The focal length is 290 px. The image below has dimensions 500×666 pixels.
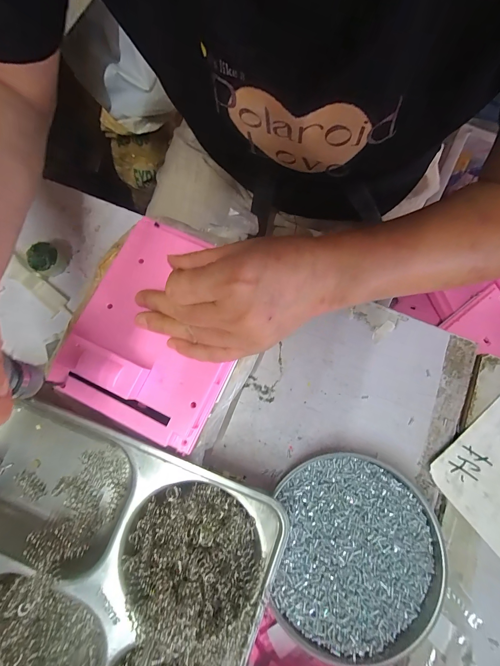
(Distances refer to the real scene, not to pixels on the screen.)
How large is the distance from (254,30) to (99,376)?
0.229m

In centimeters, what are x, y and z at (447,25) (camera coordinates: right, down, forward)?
(9.8, -15.3, 14.6)

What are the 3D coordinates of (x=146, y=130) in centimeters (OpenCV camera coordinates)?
(-21.4, -41.8, 60.4)

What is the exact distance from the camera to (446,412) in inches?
10.60

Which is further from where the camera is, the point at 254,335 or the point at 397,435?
the point at 397,435

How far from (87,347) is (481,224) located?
0.305m

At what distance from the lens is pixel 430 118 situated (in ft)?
0.649

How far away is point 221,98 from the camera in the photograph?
209 mm

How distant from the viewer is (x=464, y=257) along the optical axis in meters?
0.227

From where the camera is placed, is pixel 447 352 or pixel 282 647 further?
pixel 447 352

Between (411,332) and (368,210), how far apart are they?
0.175 meters

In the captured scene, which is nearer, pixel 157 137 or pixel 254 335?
pixel 254 335

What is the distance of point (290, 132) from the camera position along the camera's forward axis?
21.2cm

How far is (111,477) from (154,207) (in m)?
0.336

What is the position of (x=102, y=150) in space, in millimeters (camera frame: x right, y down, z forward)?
(-328, -407, 652)

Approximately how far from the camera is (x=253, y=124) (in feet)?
0.721

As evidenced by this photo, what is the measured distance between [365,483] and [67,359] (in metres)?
0.252

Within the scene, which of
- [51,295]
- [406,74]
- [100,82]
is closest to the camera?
[406,74]

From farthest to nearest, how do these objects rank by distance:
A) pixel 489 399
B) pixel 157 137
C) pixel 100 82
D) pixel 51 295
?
pixel 157 137
pixel 100 82
pixel 51 295
pixel 489 399

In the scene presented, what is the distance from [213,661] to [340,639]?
0.093 meters

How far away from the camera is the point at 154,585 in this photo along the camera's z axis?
0.670 feet

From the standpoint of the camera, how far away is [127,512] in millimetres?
220

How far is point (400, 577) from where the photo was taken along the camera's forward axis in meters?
0.227
